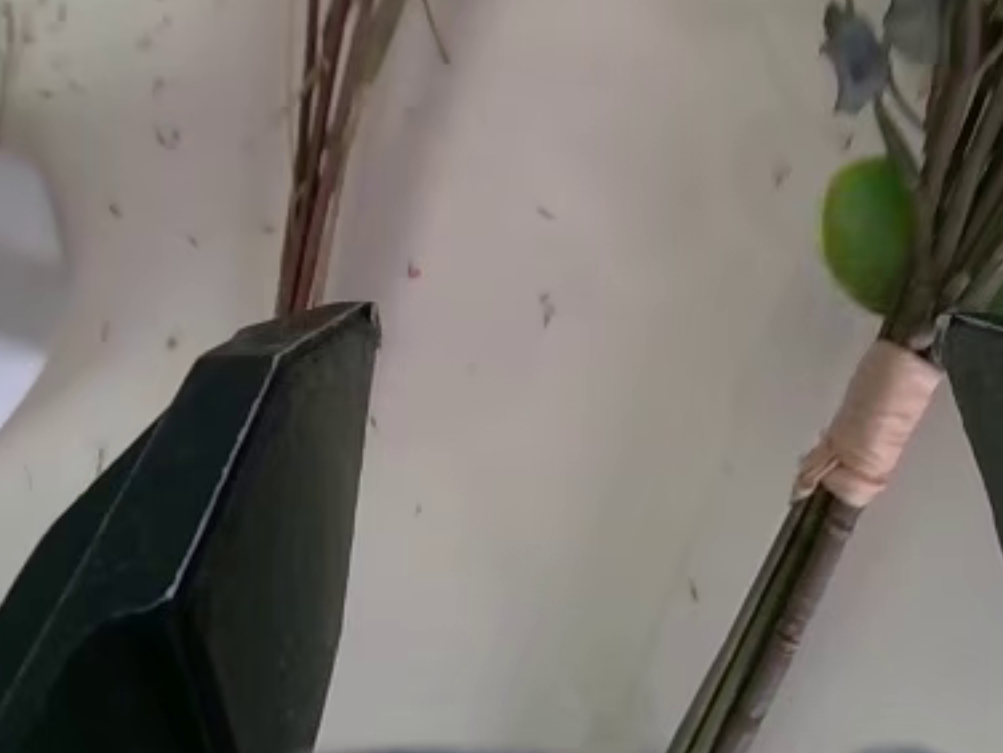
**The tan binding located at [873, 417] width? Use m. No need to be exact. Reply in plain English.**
Side to side, the width of the tan binding located at [873, 417] is about 0.01 m.

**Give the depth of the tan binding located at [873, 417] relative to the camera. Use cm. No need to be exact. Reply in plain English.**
The tan binding located at [873, 417] is at a depth of 16 cm.

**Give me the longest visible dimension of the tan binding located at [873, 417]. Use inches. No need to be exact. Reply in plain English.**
The longest side of the tan binding located at [873, 417] is approximately 1 in.

